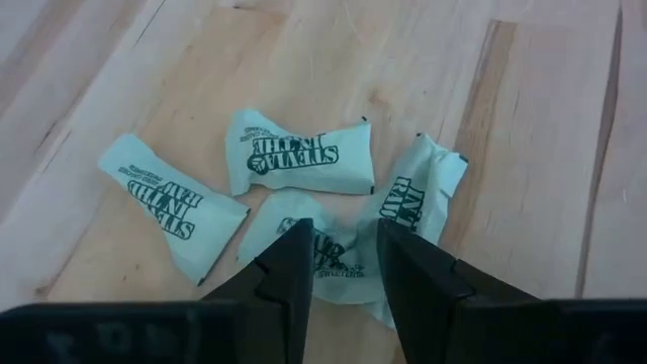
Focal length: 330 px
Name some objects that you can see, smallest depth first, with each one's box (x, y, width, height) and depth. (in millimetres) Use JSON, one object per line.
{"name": "white paper sweetener packet", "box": [238, 189, 146, 115], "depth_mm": 109}
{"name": "white paper sweetener packet", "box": [358, 134, 109, 194], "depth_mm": 110}
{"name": "white paper sweetener packet", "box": [98, 134, 151, 151], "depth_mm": 119}
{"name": "white paper sweetener packet", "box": [225, 109, 149, 87], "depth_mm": 122}

